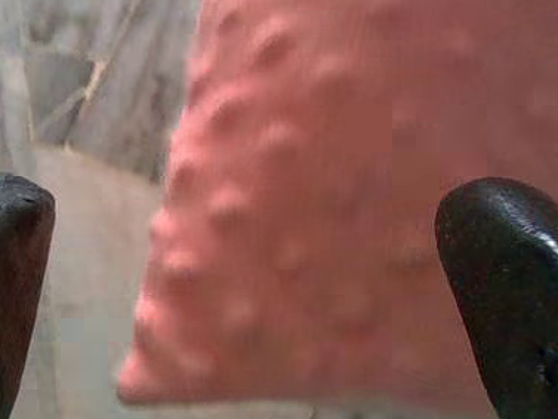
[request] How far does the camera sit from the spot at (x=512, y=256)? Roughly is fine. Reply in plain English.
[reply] In camera coordinates, the spot at (x=512, y=256) has a depth of 8 centimetres.
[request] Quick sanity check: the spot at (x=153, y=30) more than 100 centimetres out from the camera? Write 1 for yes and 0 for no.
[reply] 0
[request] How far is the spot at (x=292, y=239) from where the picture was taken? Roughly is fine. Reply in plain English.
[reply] The depth of the spot at (x=292, y=239) is 14 centimetres.
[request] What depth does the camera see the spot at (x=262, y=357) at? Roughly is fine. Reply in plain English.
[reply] From where the picture was taken, the spot at (x=262, y=357) is about 14 centimetres away.
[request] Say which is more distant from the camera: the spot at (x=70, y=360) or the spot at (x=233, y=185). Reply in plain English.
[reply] Comparing the spot at (x=70, y=360) with the spot at (x=233, y=185), the object at greater depth is the spot at (x=70, y=360).
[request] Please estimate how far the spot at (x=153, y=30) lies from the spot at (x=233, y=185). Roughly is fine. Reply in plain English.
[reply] The Euclidean distance from the spot at (x=153, y=30) to the spot at (x=233, y=185) measures 49 centimetres.
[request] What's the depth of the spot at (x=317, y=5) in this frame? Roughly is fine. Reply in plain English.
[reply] The z-distance from the camera to the spot at (x=317, y=5) is 14 centimetres.
